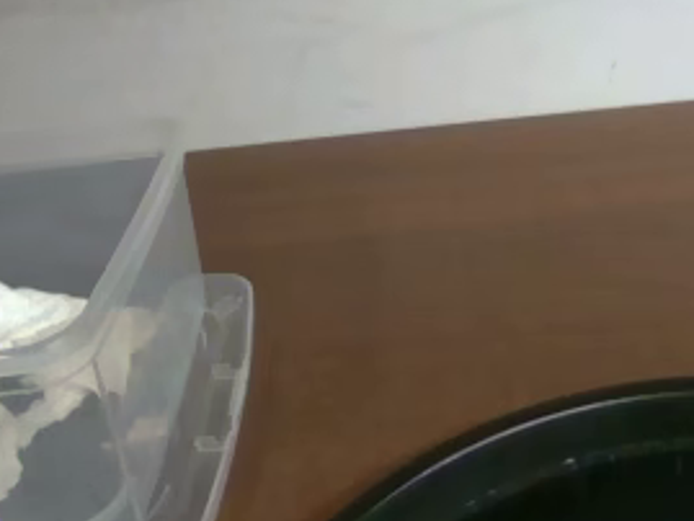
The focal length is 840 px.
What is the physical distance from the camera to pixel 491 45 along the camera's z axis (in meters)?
0.590

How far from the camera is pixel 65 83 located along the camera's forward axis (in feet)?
2.054

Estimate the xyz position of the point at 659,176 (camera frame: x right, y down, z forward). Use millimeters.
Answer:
(196, -53, 510)

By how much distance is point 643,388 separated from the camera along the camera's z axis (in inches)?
12.70

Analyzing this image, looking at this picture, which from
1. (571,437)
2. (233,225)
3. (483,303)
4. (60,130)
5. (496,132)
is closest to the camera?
(571,437)

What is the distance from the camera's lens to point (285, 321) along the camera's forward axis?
43.9cm

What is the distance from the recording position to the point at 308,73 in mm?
610

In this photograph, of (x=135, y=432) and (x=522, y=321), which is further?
(x=522, y=321)

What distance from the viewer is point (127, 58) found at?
612mm

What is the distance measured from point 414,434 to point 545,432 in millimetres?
60

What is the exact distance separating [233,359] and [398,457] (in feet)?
0.343

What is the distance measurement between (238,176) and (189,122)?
7.3 centimetres

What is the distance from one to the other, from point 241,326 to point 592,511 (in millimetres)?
200

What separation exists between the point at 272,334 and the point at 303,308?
0.025m

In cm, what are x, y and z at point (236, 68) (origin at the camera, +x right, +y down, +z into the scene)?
(-7.9, -13.9, 61.2)

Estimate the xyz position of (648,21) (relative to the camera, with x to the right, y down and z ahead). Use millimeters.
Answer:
(214, -169, 573)

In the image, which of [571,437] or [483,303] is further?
[483,303]

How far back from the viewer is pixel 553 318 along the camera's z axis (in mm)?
406

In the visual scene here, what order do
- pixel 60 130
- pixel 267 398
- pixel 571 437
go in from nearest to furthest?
pixel 571 437 < pixel 267 398 < pixel 60 130

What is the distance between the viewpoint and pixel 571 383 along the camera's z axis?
14.35 inches

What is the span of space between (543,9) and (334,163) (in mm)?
182

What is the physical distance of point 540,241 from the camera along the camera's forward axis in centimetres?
46.6

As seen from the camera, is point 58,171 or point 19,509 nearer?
point 19,509
